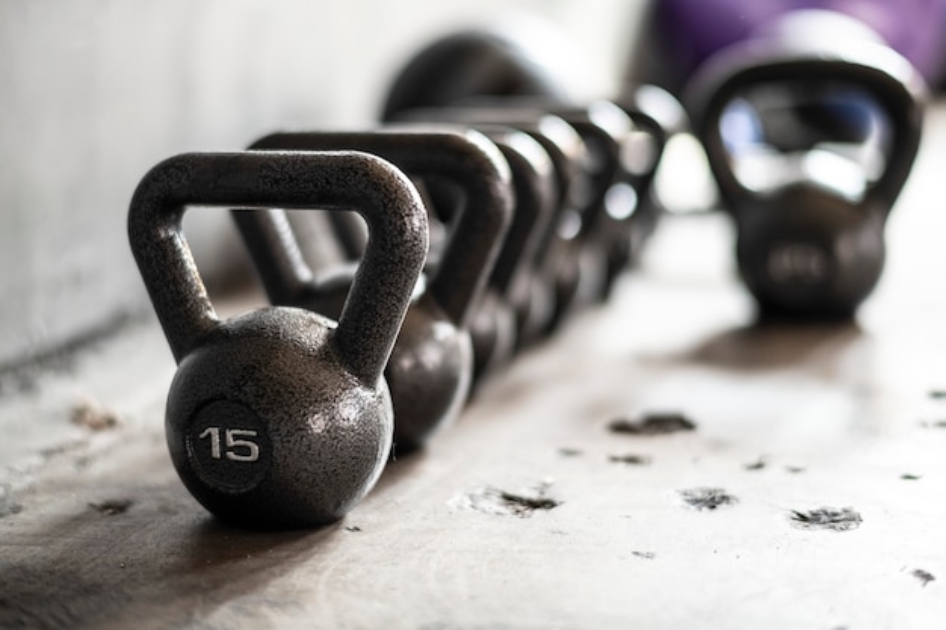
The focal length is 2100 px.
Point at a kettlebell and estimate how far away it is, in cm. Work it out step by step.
Pixel: (280, 363)
Edge pixels: (277, 154), (280, 526)
Size in pixels = sqrt((280 - 277)**2 + (526 - 154)**2) = 372 px
Actual size ~ 19.9 cm
Depth = focal length * actual size / size in pixels = 2100 * 19.9 / 372 = 112.3 cm
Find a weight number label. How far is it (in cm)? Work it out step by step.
Pixel: (231, 444)
Edge pixels: (198, 435), (259, 450)
Size in pixels = sqrt((259 - 198)**2 + (450 - 435)**2) = 63 px
Actual size ~ 3.3 cm
Depth = focal length * actual size / size in pixels = 2100 * 3.3 / 63 = 110.0 cm
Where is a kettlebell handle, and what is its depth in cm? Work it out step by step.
Pixel: (283, 191)
Edge pixels: (129, 221), (425, 257)
Size in pixels = sqrt((425 - 129)**2 + (257 - 221)**2) = 298 px
Actual size ~ 16.0 cm
Depth = focal length * actual size / size in pixels = 2100 * 16.0 / 298 = 112.8 cm
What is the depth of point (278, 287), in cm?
130.5
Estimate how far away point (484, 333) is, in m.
1.46
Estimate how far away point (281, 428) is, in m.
1.10
